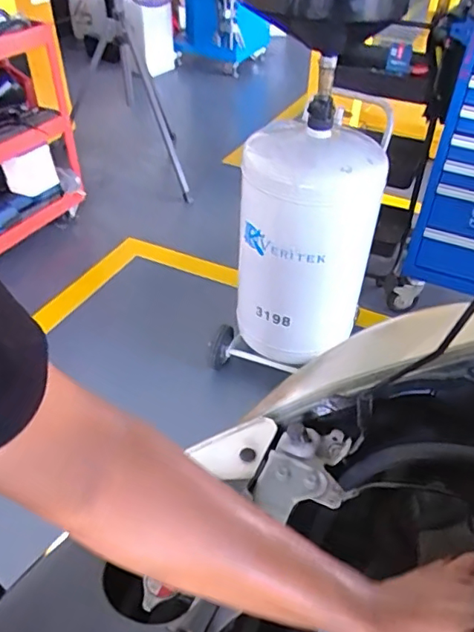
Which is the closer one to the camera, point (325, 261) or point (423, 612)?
point (423, 612)

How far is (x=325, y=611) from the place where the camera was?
1.209ft

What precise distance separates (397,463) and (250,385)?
3.644ft

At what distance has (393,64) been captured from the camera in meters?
1.66

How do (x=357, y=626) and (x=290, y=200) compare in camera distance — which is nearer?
(x=357, y=626)

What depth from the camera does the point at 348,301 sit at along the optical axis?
1.42 m

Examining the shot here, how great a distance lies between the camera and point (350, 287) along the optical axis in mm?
1398

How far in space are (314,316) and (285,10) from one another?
0.70 meters

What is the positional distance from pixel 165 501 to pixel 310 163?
107.2 cm

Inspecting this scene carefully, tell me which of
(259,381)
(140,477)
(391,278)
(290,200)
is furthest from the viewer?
(391,278)

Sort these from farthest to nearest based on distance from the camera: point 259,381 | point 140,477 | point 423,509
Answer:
point 259,381 > point 423,509 > point 140,477

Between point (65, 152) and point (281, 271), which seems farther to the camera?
point (65, 152)

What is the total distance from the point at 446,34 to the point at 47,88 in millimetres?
1477

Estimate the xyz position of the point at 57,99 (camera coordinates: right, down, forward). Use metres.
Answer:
(-0.681, -0.824, 2.150)

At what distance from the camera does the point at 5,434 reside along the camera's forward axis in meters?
0.28

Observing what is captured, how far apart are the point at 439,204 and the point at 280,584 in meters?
1.47

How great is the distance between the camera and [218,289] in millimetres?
2007

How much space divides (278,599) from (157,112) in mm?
2727

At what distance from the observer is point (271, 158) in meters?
1.32

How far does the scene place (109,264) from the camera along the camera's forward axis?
219.1cm

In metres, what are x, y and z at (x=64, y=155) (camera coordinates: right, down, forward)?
(-0.734, -0.681, 2.383)

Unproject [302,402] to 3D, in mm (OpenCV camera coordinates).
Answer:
(83, 110, 658)

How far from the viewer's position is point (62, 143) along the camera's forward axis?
2390mm
